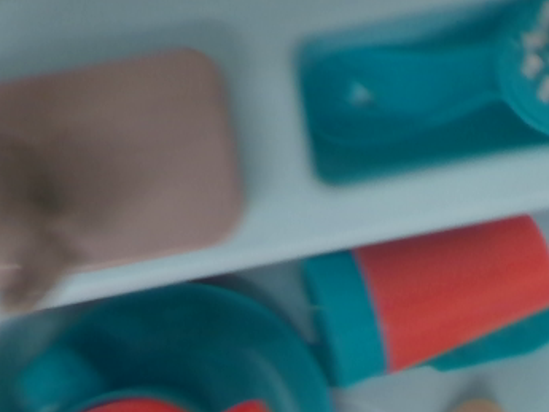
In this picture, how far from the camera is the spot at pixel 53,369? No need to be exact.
27 cm
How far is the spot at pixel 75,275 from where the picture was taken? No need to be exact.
24 cm
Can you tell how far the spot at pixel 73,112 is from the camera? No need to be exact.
23 cm
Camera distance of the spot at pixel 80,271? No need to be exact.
23 cm
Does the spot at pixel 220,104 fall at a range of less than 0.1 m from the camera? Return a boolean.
false
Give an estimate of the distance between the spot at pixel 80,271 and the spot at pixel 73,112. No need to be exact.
4 cm
